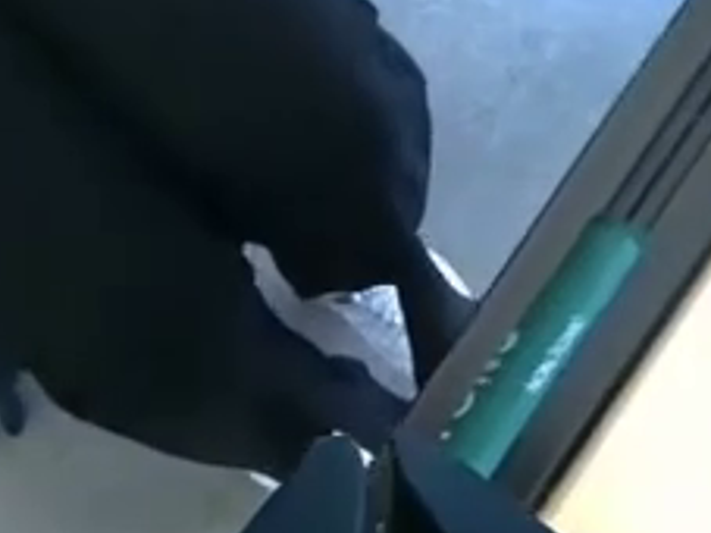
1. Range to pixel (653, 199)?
Around 13.8 cm.
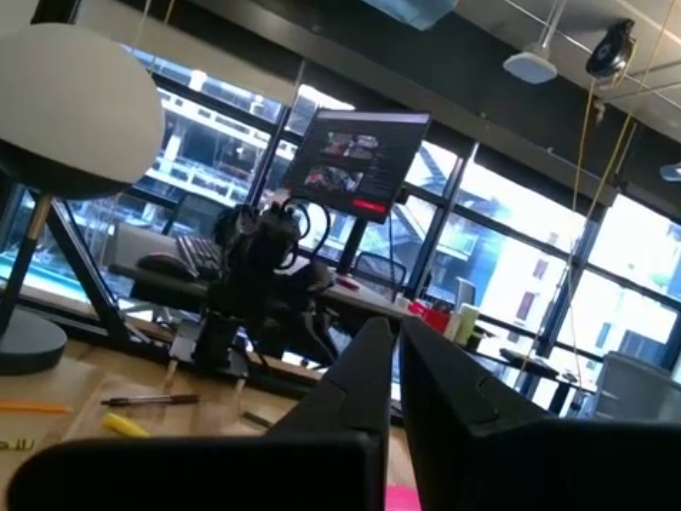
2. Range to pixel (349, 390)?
Around 6.9 cm.
